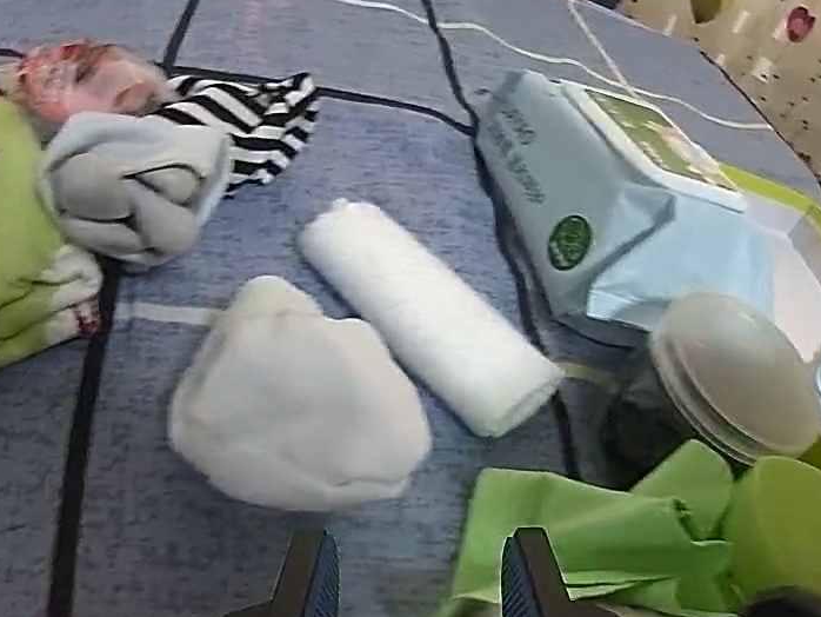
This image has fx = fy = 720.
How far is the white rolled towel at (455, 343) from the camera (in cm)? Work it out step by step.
True size ≈ 10.5 cm
Edge pixels: (316, 216), (533, 415)
Size in pixels = sqrt((533 - 316)^2 + (415 - 216)^2) = 294 px
Distance from the camera = focal length * true size / size in pixels = 720 * 10.5 / 294 = 25.7 cm
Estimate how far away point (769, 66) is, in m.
0.795
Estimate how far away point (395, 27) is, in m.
0.444
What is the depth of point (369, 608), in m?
0.194
